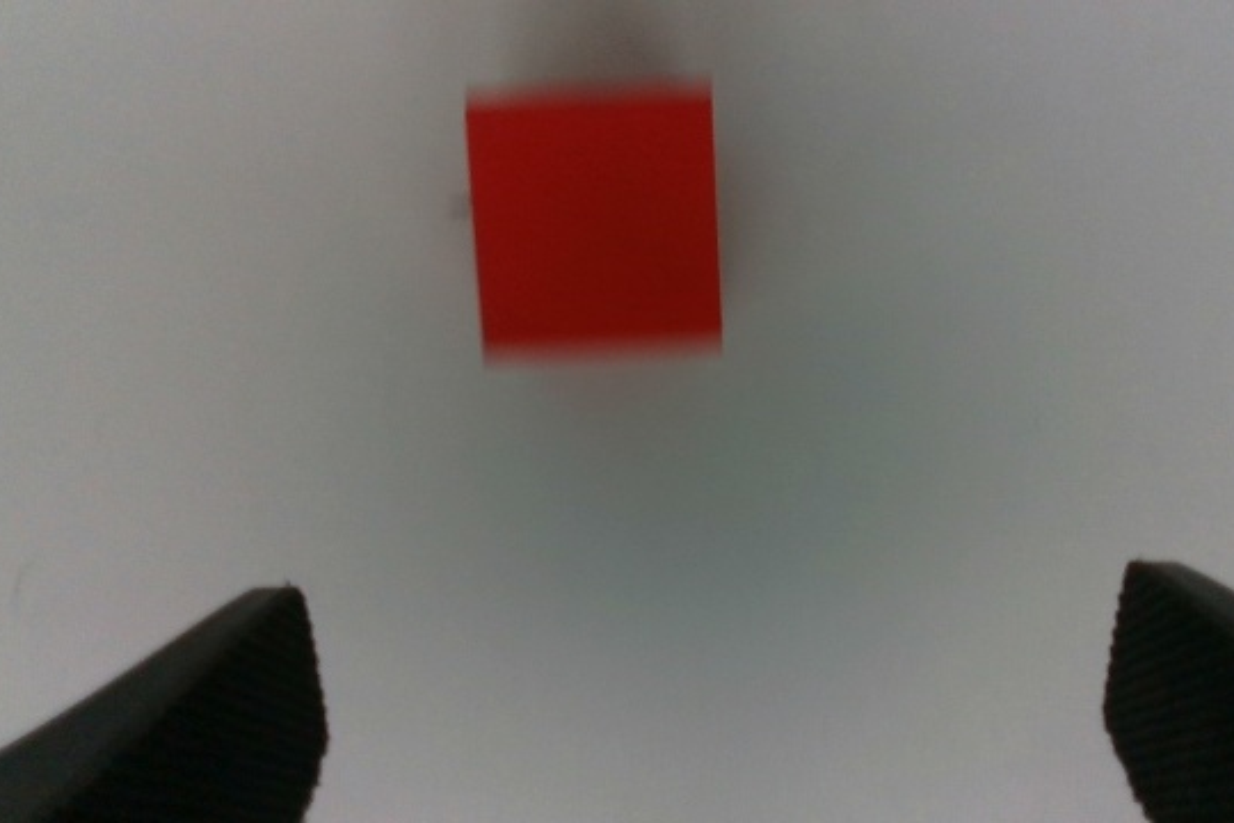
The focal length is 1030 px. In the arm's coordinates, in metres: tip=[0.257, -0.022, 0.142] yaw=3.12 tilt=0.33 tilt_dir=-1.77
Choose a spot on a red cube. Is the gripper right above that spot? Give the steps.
Red cube: pixel (590, 156)
Spot straight below the gripper: (667, 525)
Offset right in the image ≈ -0.018 m
Offset up in the image ≈ 0.079 m
Image right, in the arm's axes = (cos(yaw), sin(yaw)) = (cos(3.12), sin(3.12)) = (-1.000, 0.022)
Image up, in the arm's axes = (-sin(yaw), cos(yaw)) = (-0.022, -1.000)
Move = offset right · image right + offset up · image up = -0.018 · (-1.000, 0.022) + 0.079 · (-0.022, -1.000) = (0.016, -0.079) m
Goal = tip + move = (0.257, -0.022) + (0.016, -0.079) = (0.273, -0.101) m
Length of the move = √(0.016² + (-0.079)²) = 0.081 m
Lined up (within 0.02 m)? 0.081 ≥ 0.02, so no
